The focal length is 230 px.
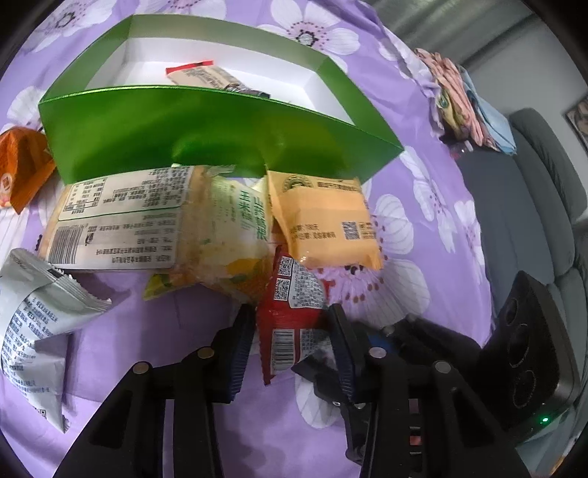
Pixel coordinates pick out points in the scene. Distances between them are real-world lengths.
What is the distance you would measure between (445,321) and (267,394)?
247 millimetres

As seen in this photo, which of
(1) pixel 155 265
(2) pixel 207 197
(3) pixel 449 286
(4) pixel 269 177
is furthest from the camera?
(3) pixel 449 286

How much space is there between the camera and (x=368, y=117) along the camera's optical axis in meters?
0.200

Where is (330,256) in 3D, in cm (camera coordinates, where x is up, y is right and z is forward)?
(-0.3, 2.5, 14.6)

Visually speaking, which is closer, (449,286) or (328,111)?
(328,111)

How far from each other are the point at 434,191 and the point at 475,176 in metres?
0.319

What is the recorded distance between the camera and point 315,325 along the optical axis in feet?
0.371

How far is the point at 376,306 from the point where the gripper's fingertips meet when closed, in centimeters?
8.5

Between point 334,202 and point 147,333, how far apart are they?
0.143 meters

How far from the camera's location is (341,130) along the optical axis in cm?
13.5

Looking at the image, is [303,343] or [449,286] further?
[449,286]

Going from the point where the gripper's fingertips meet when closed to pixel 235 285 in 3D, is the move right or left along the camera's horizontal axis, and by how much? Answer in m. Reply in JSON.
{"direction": "left", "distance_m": 0.027}

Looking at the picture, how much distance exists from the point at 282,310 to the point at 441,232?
354 mm

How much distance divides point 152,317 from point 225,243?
0.056m

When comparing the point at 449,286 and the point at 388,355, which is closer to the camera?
the point at 388,355

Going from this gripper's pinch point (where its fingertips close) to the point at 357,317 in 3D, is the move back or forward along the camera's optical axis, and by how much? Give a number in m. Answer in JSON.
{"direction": "forward", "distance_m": 0.032}

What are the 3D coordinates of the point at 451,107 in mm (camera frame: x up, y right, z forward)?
(436, 482, 453)

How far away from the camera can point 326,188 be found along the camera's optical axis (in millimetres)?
156

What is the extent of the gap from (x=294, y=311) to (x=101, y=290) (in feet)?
0.343

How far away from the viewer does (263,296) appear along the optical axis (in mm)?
110

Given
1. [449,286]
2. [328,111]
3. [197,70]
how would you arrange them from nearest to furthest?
[197,70] < [328,111] < [449,286]

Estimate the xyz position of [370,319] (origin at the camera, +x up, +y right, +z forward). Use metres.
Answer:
(-0.054, 0.063, 0.168)

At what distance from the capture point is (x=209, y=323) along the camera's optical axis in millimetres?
111

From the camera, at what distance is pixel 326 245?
141 millimetres

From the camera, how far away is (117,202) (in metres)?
0.080

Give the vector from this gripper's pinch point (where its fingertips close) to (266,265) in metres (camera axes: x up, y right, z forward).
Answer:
(0.028, -0.013, -0.012)

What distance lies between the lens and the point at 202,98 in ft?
0.277
